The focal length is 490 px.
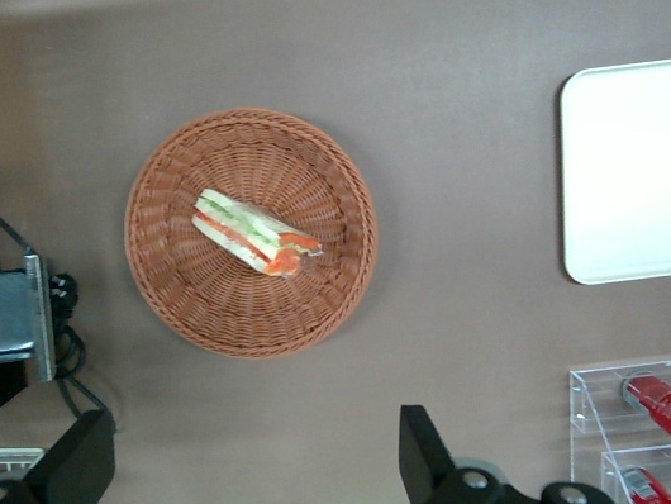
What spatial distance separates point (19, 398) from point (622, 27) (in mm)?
903

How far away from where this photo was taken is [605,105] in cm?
59.5

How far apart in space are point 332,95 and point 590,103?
312 mm

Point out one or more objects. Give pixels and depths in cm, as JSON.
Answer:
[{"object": "sandwich", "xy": [256, 231], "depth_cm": 51.4}]

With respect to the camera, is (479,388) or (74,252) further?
(479,388)

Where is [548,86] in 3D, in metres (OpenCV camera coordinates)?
(0.256, -0.199, 0.592)

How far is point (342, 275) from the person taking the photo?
602 mm

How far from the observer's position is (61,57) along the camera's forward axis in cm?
57.4

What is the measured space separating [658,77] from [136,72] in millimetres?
626

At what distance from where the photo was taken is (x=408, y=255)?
631 millimetres

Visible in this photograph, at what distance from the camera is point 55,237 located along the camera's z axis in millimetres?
617

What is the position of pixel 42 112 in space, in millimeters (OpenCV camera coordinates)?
(-358, -171, 586)

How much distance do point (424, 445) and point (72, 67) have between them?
2.055 ft

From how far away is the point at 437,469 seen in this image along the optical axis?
0.115m

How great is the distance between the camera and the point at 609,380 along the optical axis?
66.9cm

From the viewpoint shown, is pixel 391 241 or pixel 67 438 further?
pixel 391 241

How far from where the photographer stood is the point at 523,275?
639 mm

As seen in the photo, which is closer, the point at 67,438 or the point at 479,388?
the point at 67,438
